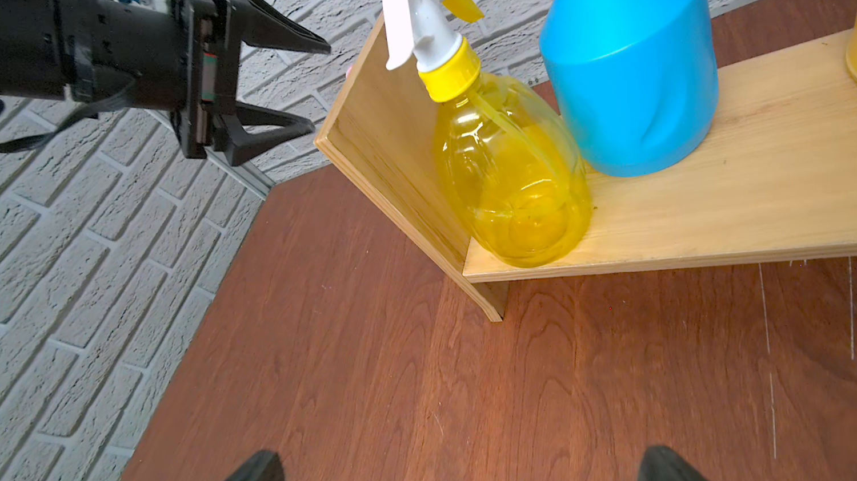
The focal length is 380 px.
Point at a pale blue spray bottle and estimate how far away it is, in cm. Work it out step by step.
Location: (627, 33)
Endpoints: (540, 46), (712, 46)
Apparent size = 712 - 540 = 172 px
Actual size ≈ 9.7 cm
Depth = focal length * actual size / apparent size = 380 * 9.7 / 172 = 21.4 cm
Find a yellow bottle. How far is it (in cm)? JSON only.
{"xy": [512, 174], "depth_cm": 22.9}
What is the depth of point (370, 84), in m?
0.247
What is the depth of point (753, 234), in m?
0.216
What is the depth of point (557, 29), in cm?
22.3
